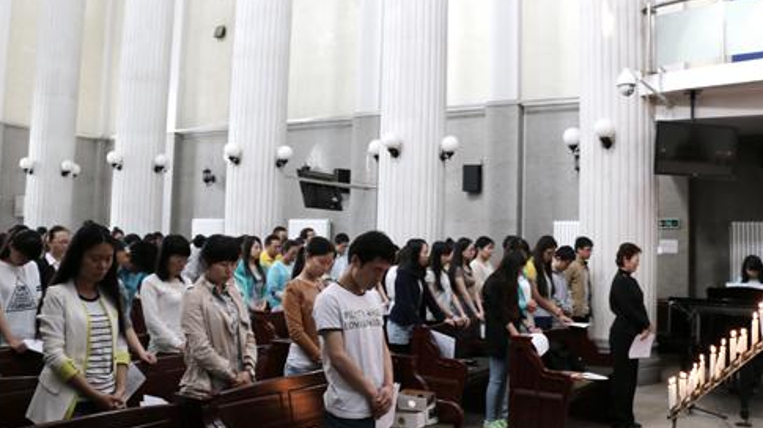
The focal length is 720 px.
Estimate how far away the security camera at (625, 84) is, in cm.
887.5
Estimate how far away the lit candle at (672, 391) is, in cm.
454.7
